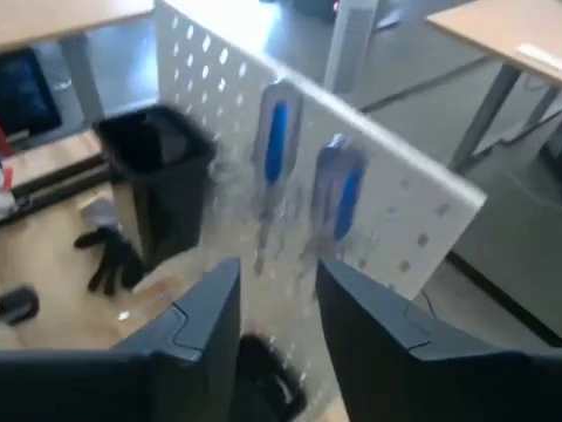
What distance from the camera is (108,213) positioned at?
2.140 feet

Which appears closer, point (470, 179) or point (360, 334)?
point (360, 334)

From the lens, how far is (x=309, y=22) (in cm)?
337.3

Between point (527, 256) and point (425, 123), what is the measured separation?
102.6cm

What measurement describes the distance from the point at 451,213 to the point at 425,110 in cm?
265.8

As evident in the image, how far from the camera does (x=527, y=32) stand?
5.199ft

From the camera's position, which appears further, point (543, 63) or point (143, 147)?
point (543, 63)

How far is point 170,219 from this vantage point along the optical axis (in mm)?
358

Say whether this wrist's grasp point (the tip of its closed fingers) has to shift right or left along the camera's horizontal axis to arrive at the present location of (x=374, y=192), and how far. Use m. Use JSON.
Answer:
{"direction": "right", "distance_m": 0.054}

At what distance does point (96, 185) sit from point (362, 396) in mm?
786

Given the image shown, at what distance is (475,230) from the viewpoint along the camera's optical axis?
198.0 centimetres

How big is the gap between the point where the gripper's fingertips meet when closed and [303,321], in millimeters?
278

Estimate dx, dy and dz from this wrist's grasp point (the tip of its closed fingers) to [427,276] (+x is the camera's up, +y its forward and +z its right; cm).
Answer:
(-2.1, 12.6, 8.4)

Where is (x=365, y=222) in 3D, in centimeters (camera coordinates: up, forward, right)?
(-0.7, 25.9, 5.6)

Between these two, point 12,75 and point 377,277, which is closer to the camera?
point 377,277

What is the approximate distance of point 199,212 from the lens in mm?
378

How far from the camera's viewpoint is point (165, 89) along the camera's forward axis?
39.8 cm

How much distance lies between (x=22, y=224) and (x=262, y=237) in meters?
0.557

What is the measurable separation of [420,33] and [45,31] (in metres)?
3.064

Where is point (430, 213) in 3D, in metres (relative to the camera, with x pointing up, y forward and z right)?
(-0.002, 0.219, 0.083)

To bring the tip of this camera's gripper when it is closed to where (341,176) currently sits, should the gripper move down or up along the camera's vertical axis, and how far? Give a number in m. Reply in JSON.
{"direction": "up", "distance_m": 0.040}

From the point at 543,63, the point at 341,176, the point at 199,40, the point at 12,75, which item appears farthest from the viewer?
the point at 12,75

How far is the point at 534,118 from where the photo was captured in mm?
2557

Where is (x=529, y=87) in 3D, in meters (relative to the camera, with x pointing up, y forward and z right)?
(0.914, 2.914, 1.834)

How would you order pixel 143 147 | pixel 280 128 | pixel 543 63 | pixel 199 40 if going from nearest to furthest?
1. pixel 280 128
2. pixel 199 40
3. pixel 143 147
4. pixel 543 63

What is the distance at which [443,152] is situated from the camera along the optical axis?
2.342 m

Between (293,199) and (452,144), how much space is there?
7.781 feet
